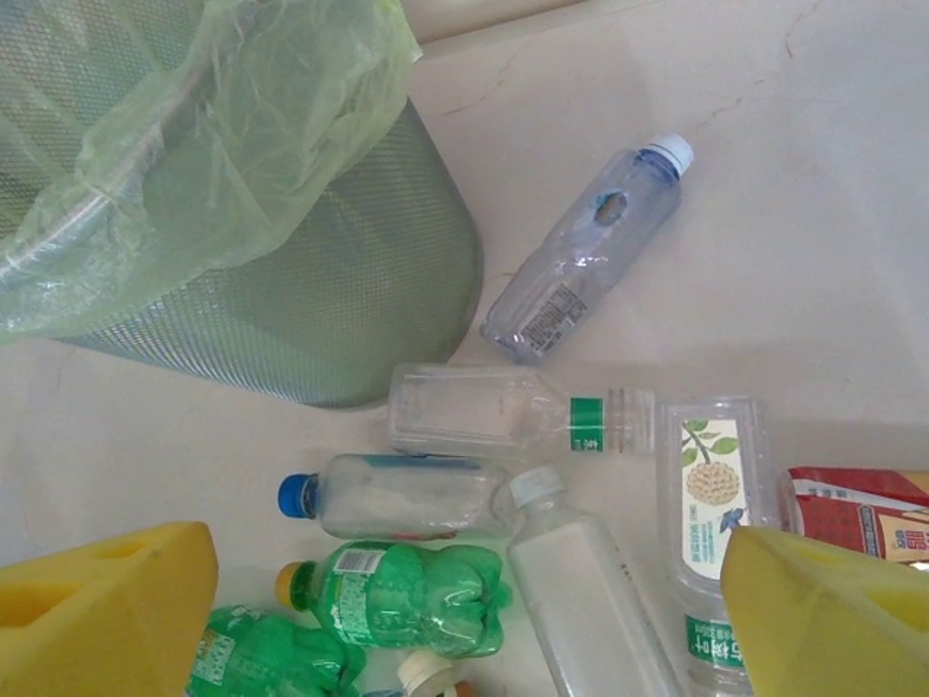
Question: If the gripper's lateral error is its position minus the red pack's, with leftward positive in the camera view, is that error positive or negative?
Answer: positive

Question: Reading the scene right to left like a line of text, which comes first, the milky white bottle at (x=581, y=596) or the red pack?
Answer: the red pack

